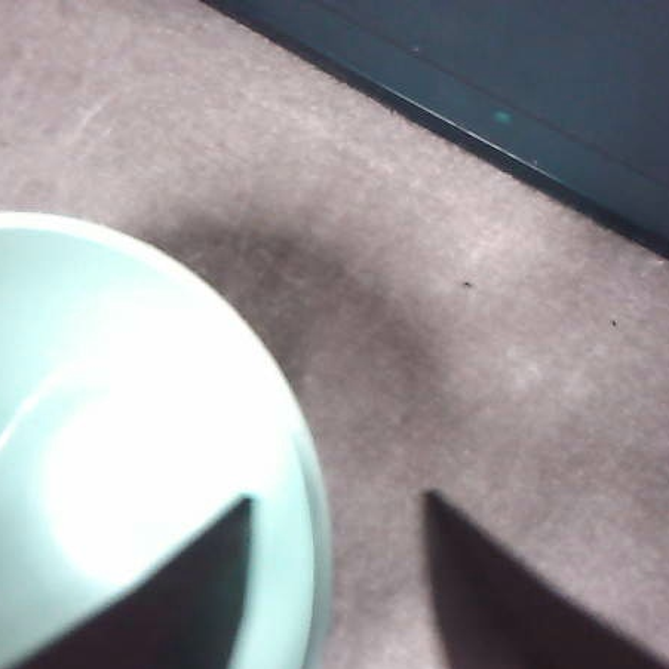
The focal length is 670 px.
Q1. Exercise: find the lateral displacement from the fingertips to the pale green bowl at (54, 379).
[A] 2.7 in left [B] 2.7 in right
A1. [A]

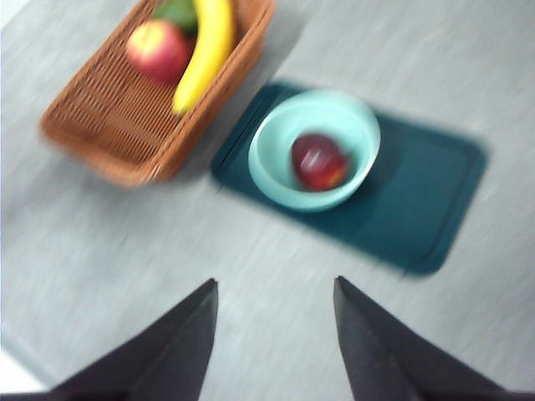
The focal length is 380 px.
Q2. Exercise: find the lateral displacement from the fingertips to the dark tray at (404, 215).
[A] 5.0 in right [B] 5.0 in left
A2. [A]

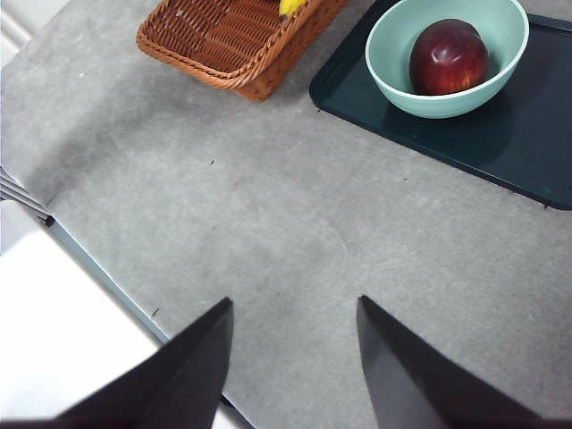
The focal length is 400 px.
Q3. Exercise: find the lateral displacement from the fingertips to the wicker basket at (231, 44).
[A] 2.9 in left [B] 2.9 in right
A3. [A]

